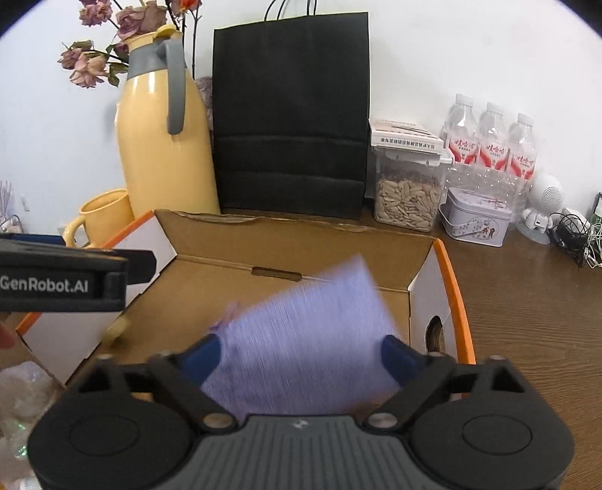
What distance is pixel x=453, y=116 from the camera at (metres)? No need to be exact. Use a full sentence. Pixel x=453, y=116 sits 0.38 m from the camera.
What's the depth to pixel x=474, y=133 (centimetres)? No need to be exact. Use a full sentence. The distance from the camera to pixel x=474, y=133 is 37 cm.
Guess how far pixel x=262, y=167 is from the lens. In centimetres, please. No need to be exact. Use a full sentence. The camera sees pixel x=262, y=167 at a depth of 43 cm.
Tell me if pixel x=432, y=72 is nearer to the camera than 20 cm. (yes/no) no
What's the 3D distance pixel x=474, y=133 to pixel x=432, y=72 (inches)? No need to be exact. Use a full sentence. Measured point to point, pixel x=474, y=133 and pixel x=432, y=72 are 5 in apart.
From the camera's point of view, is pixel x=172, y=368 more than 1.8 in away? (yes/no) yes
